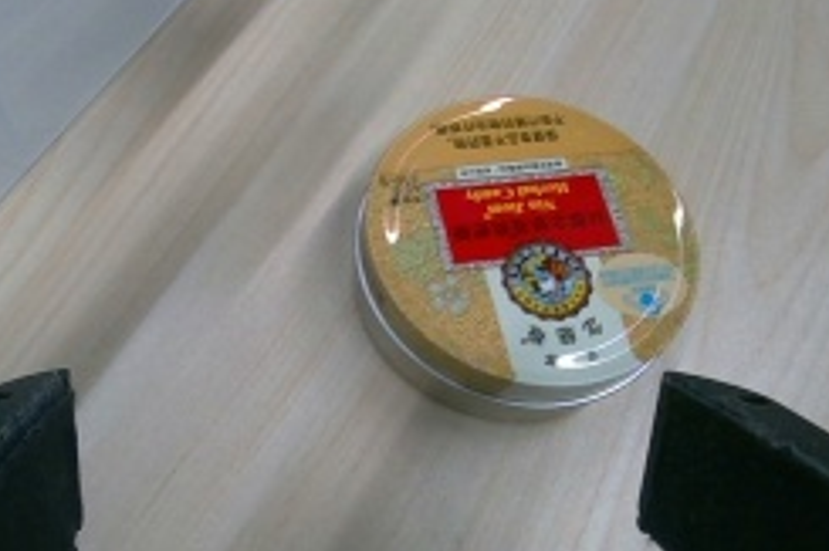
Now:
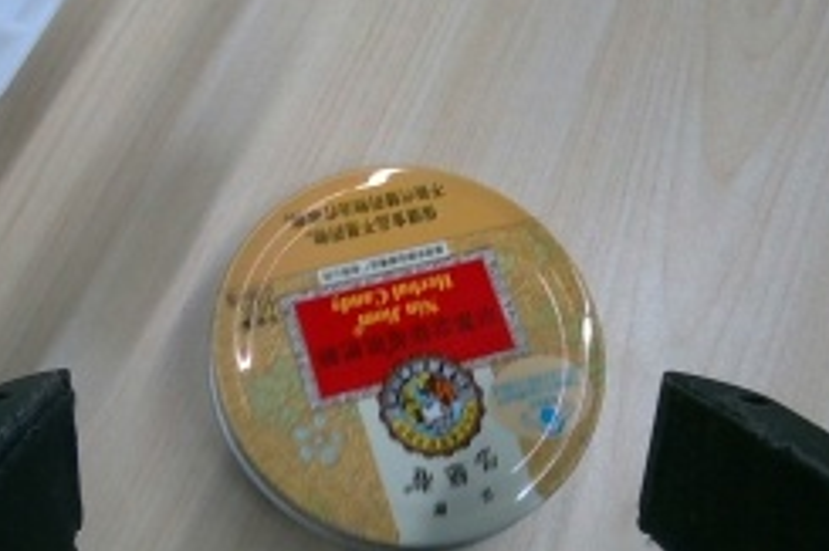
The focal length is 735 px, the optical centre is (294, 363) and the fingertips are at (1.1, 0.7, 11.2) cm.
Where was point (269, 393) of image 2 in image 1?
[410, 254]
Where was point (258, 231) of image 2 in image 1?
[408, 133]
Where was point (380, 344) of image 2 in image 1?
[505, 229]
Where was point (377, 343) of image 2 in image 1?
[503, 227]
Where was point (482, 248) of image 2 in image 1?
[595, 166]
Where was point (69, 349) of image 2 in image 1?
[227, 233]
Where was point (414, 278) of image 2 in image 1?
[536, 183]
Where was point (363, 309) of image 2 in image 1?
[492, 200]
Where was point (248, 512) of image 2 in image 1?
[372, 373]
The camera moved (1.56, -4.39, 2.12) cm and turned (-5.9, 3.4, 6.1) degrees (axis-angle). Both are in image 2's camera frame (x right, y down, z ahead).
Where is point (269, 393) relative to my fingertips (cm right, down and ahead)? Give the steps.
Match in image 1: (410, 254)
Lens distortion: small
Without the rotation = (410, 254) rotated by (5.9, -3.4, -6.1) degrees = (351, 167)
Disparity in y = 167 - 393 = -226 px
Pixels from centre = 167 - 363 = -196 px
Depth = (focal length × move down - pixels from centre × move ahead) / disparity = (735 × (-4.39) - (-196) × 2.12) / (-226) = (-3226.65 - (-415.52)) / (-226) = -2811.13 / (-226) = 12.4 cm
Right of the camera = (x - centre x) × depth / focal length = (269 - 294) × 12.4 / 735 = -0.4 cm
Down from the camera = (y - centre y) × depth / focal length = (393 - 363) × 12.4 / 735 = 0.5 cm
From the fingertips = (right, down, depth) - fingertips = (-0.4, 0.5, 12.4) - (1.1, 0.7, 11.2) = (-1.5, -0.2, 1.2) cm
Between the fingers? maybe
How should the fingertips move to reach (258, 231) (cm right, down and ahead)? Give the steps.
Match in image 1: (408, 133)
Lens distortion: small
Without the rotation = (408, 133) rotated by (5.9, -3.4, -6.1) degrees = (337, 40)
Disparity in y = 40 - 231 = -191 px
Pixels from centre = 40 - 363 = -323 px
Depth = (focal length × move down - pixels from centre × move ahead) / disparity = (735 × (-4.39) - (-323) × 2.12) / (-191) = (-3226.65 - (-684.76)) / (-191) = -2541.89 / (-191) = 13.3 cm
Right of the camera = (x - centre x) × depth / focal length = (258 - 294) × 13.3 / 735 = -0.7 cm
Down from the camera = (y - centre y) × depth / focal length = (231 - 363) × 13.3 / 735 = -2.4 cm
From the fingertips = (right, down, depth) - fingertips = (-0.7, -2.4, 13.3) - (1.1, 0.7, 11.2) = (-1.8, -3.1, 2.1) cm
Between the fingers? no
